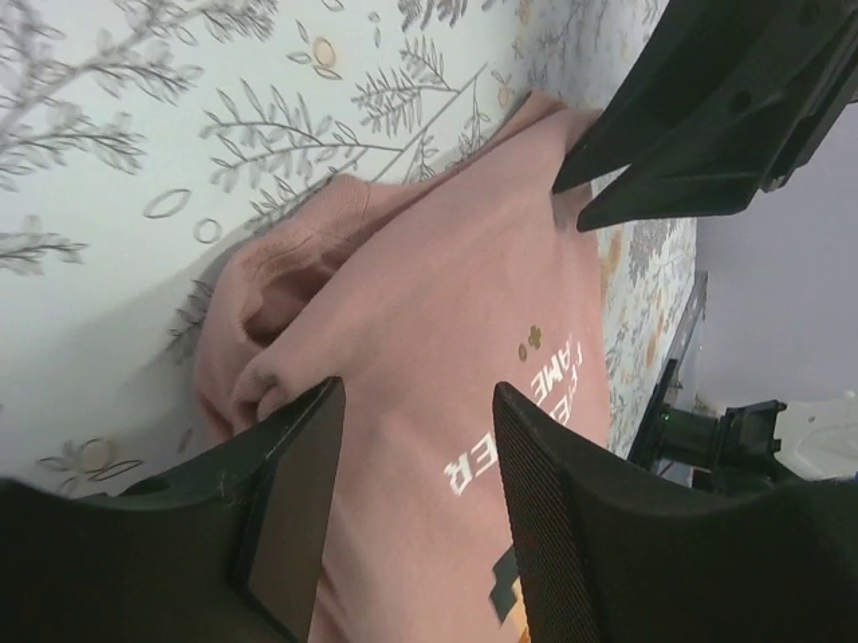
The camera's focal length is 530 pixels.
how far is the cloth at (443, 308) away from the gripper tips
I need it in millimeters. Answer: Distance is 44 millimeters.
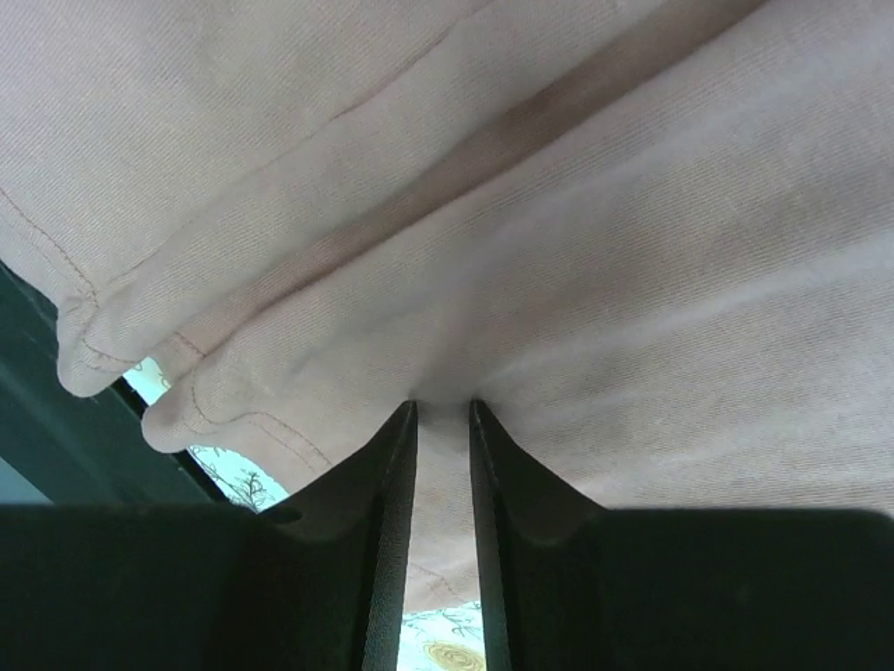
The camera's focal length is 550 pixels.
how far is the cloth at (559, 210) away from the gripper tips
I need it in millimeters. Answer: Distance is 64 millimeters.
